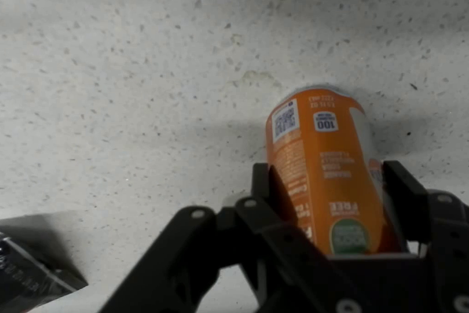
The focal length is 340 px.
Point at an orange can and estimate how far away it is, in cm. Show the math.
Location: (328, 143)
Endpoints: (277, 188), (379, 162)
Span in pixels = sqrt((379 - 277)^2 + (188 - 162)^2) = 105 px
True span ≈ 4.7 cm
Distance from the camera = focal length * true span / span in pixels = 340 * 4.7 / 105 = 15.2 cm
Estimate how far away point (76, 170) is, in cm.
20.7
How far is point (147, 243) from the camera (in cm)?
26.9
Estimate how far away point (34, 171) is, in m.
0.205
